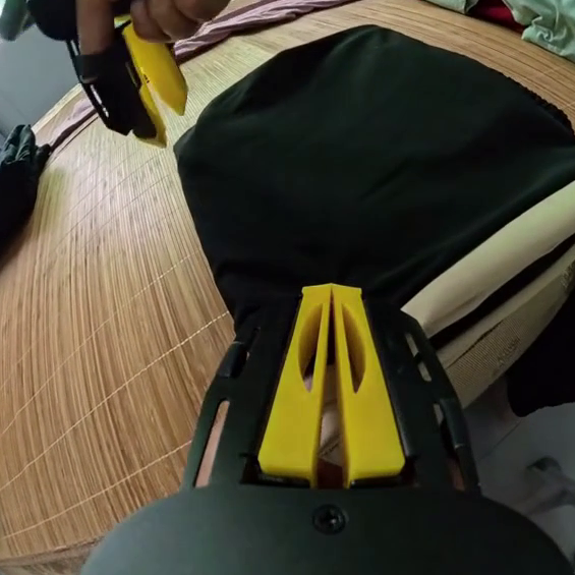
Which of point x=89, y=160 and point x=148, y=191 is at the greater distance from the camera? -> Of point x=89, y=160 and point x=148, y=191, the camera is farther from point x=89, y=160.
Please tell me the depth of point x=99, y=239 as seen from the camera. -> From the viewpoint of this photo, point x=99, y=239 is 29.2 cm away.
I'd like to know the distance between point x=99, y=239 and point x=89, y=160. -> The real-world distance between point x=99, y=239 and point x=89, y=160 is approximately 24.3 cm.
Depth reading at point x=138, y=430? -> The estimated depth of point x=138, y=430 from the camera is 18.1 cm.
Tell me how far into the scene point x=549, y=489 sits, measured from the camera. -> The image puts point x=549, y=489 at a depth of 37.2 cm.
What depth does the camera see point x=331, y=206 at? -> Measured from the camera, point x=331, y=206 is 18.6 cm away.
